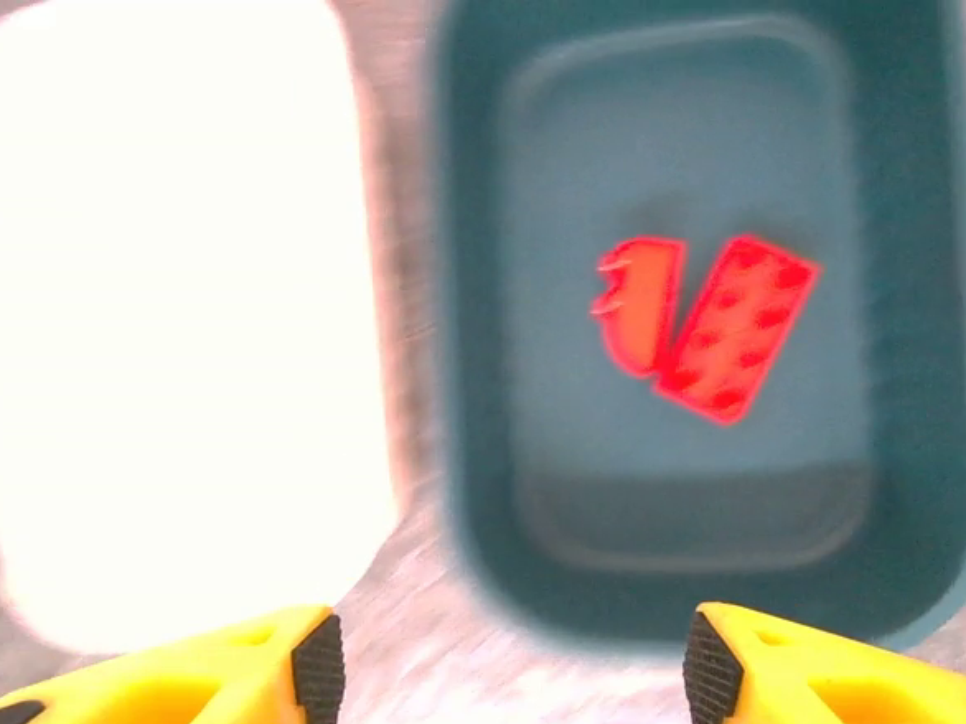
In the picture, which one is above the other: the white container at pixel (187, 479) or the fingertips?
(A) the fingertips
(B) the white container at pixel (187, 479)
B
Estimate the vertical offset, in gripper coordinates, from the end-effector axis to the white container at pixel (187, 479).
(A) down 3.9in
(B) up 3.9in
A
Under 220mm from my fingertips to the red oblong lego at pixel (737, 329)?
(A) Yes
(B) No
A
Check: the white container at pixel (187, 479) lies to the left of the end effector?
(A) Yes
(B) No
A
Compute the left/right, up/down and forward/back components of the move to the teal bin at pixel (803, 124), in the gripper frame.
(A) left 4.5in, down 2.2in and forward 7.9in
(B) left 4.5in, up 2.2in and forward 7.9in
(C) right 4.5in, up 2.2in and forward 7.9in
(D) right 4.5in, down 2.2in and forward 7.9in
C
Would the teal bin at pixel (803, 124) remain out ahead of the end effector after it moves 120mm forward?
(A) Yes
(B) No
A
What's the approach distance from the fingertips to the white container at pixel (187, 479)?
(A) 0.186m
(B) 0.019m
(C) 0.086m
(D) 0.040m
A
